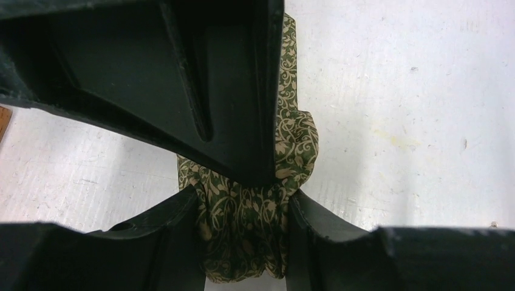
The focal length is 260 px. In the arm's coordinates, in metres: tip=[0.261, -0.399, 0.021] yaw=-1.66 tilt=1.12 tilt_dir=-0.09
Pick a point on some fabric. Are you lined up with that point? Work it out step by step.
Fabric: pixel (242, 222)
Spot straight below the gripper: (247, 180)
Error right in the image ≈ -0.001 m
Error up in the image ≈ -0.023 m
Image right, in the arm's axes = (cos(yaw), sin(yaw)) = (cos(-1.66), sin(-1.66)) = (-0.089, -0.996)
Image up, in the arm's axes = (-sin(yaw), cos(yaw)) = (0.996, -0.089)
Move = error right × image right + error up × image up = -0.001 × (-0.089, -0.996) + (-0.023) × (0.996, -0.089) = (-0.023, 0.003) m
Target = tip + move = (0.261, -0.399) + (-0.023, 0.003) = (0.238, -0.396) m
Distance to move = √((-0.023)² + 0.003²) = 0.023 m
Lined up (within 0.02 m)? 0.023 ≥ 0.02, so no
